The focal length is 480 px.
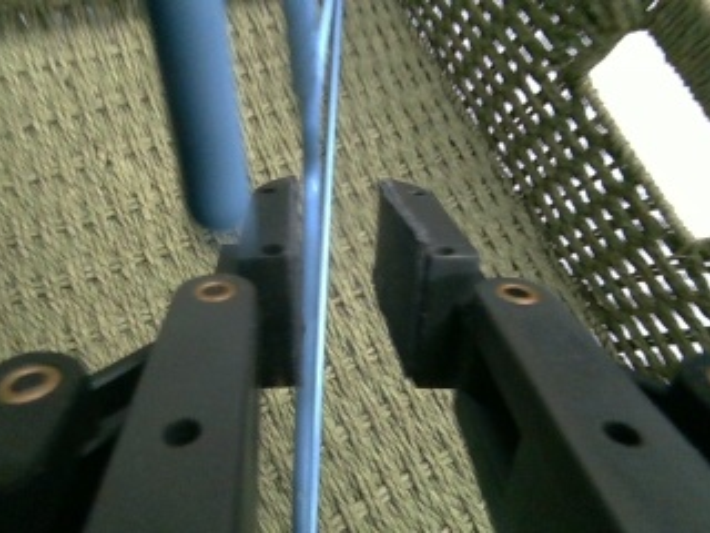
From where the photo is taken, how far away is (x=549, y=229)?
25.4cm

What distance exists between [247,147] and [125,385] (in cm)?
17.0

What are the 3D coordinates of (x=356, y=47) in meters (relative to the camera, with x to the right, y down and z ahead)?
(0.000, -0.121, 0.267)

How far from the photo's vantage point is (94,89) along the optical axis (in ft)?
0.689

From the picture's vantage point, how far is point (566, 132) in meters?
0.225

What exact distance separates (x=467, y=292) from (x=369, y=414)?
123 millimetres

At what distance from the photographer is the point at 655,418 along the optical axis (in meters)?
0.059

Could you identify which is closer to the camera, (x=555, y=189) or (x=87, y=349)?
(x=87, y=349)

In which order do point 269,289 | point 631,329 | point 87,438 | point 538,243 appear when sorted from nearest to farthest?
point 87,438 → point 269,289 → point 631,329 → point 538,243

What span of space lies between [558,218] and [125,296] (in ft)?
0.670

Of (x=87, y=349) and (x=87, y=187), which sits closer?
(x=87, y=349)

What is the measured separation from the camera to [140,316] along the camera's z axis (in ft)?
0.606

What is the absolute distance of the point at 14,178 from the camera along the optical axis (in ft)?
0.613

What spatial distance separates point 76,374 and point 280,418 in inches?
5.34

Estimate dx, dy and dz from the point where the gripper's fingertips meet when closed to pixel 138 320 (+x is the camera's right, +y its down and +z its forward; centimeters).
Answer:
(-8.1, 2.6, 7.6)

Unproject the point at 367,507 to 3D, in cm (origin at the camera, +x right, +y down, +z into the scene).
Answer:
(0.4, 9.2, 18.5)

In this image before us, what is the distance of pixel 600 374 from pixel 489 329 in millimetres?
16

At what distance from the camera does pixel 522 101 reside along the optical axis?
0.242m

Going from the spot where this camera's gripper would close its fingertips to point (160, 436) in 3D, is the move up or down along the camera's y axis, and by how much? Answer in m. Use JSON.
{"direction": "down", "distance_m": 0.023}

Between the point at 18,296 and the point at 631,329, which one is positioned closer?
the point at 18,296

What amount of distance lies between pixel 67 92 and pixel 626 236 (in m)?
0.255

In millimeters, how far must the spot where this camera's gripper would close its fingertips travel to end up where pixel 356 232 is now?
119

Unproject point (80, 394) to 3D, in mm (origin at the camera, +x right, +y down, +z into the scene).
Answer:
(-36, 17, 60)

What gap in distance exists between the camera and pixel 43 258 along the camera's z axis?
0.592 feet

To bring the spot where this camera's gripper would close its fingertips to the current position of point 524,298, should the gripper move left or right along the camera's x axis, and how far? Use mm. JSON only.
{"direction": "right", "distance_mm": 34}

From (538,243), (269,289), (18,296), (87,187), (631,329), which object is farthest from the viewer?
(538,243)

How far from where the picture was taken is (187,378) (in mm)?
60
